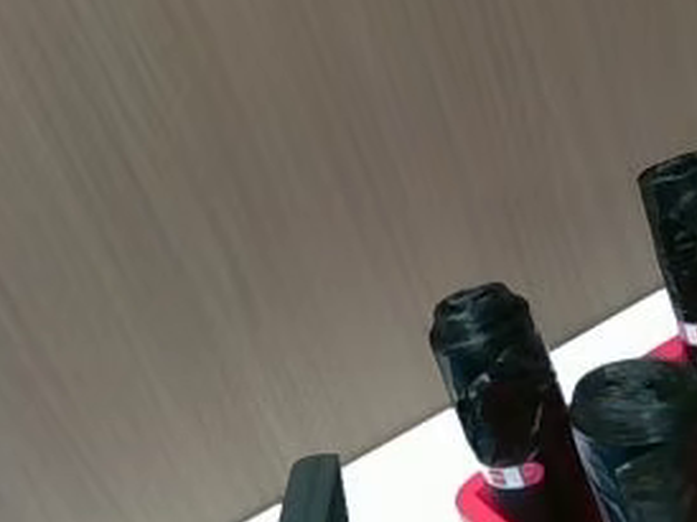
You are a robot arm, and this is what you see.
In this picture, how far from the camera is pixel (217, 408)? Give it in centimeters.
Approximately 59.3 centimeters.
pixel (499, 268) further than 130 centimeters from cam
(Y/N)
N.
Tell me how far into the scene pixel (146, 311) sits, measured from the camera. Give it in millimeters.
Approximately 563 millimeters.
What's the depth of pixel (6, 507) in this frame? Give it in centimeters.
Approximately 57.1 centimeters.
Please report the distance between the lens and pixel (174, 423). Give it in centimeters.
Approximately 58.7 centimeters.
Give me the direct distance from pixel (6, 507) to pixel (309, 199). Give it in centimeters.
Approximately 22.2 centimeters.
